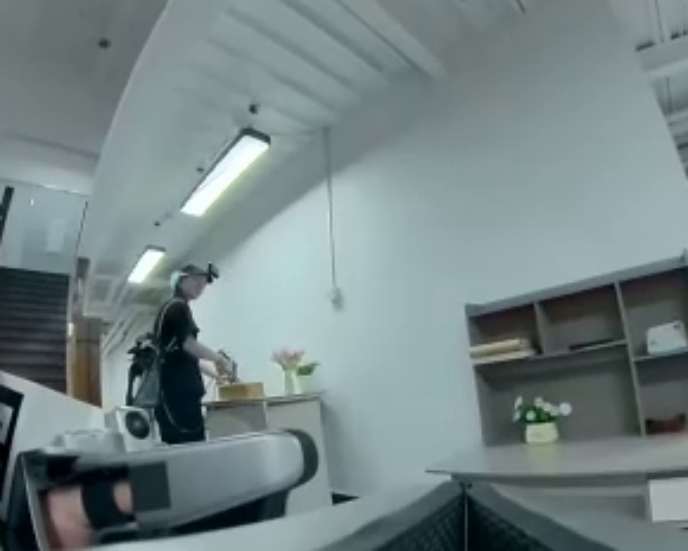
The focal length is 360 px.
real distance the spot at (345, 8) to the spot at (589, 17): 1.26 metres
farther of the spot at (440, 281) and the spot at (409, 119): The spot at (409, 119)
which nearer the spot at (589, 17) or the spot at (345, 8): The spot at (589, 17)
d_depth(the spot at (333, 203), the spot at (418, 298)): 0.69 metres
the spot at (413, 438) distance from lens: 1.69 metres
